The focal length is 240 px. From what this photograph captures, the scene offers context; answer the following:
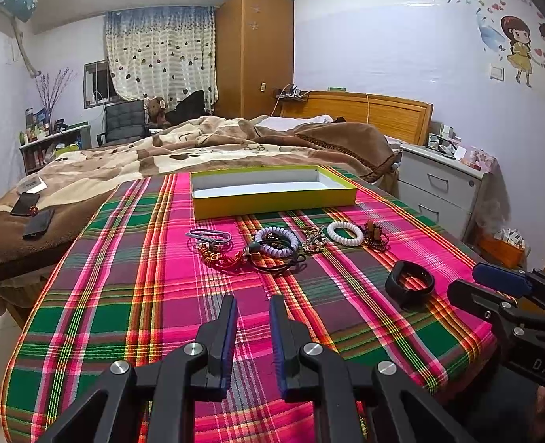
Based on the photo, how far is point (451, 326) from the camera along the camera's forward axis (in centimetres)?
17.4

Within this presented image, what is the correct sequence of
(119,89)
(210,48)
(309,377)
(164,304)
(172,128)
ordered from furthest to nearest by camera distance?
1. (210,48)
2. (119,89)
3. (172,128)
4. (164,304)
5. (309,377)

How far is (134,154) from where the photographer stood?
96.1cm

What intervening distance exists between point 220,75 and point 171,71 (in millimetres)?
568

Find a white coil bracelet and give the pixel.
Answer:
(345,233)

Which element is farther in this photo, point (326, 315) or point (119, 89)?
point (119, 89)

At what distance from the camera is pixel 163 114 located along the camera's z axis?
87.41 inches

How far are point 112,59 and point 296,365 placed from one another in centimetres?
299.5

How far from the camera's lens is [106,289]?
0.638 feet

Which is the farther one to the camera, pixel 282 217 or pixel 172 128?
pixel 172 128

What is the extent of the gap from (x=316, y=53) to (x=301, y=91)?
0.407 meters

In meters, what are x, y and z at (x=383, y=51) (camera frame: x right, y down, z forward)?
(0.784, -1.179, 1.245)

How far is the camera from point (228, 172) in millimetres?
476

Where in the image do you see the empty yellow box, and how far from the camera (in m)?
(274, 201), 0.369 m

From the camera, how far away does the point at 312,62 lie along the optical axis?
1861 millimetres

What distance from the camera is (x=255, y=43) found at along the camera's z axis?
181.3 centimetres

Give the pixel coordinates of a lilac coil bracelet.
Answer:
(276, 243)

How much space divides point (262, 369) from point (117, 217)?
0.330 metres

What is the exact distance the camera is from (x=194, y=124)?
148.4 centimetres

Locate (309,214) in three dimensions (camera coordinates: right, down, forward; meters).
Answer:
(0.058, -0.011, 0.379)
